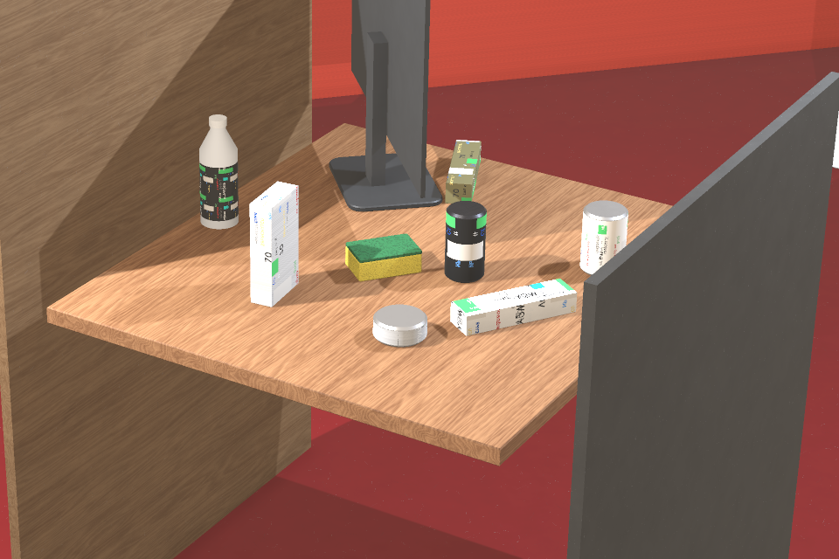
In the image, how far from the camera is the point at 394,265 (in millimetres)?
3826

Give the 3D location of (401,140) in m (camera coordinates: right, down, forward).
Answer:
(-0.031, -0.238, 3.975)

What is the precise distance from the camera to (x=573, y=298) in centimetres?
372.5

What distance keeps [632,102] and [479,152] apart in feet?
7.675

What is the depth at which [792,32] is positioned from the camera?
684.1cm

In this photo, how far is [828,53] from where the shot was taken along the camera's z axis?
6859 millimetres

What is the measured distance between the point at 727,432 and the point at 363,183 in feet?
2.659

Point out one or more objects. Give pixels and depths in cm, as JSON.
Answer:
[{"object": "can", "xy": [465, 241], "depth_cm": 378.3}]

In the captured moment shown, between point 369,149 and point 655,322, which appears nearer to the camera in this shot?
point 655,322

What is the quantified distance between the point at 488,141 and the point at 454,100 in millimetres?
295

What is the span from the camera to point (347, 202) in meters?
4.073

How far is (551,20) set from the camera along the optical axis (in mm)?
6579

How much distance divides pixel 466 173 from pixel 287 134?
0.442 metres

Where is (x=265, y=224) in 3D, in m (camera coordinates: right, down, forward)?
(-0.243, -0.087, 3.667)

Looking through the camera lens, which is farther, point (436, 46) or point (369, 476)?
point (436, 46)

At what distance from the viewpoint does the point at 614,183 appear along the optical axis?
5995mm

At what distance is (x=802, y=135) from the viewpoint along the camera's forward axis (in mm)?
3754

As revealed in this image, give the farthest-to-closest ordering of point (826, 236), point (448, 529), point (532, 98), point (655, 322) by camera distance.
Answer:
point (532, 98), point (826, 236), point (448, 529), point (655, 322)
